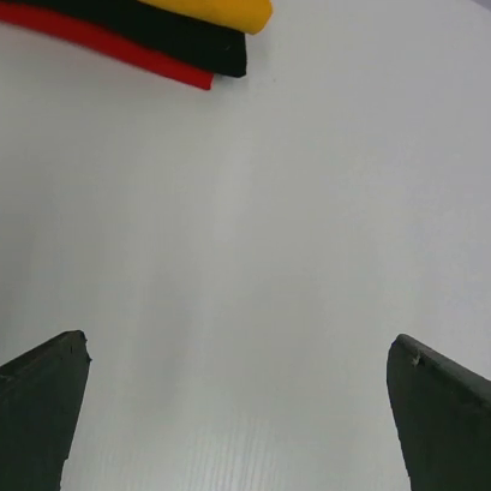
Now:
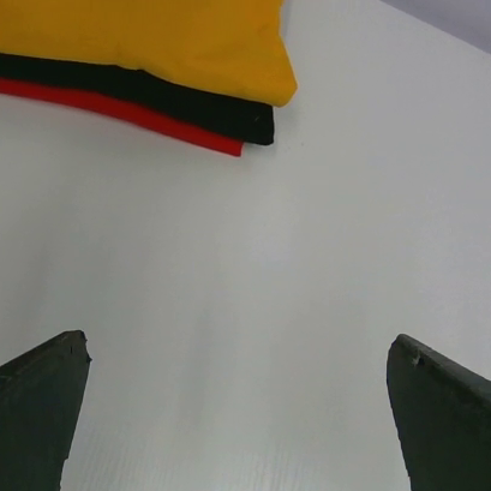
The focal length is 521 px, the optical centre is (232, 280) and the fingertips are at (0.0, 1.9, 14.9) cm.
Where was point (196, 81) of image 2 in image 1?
[165, 0]
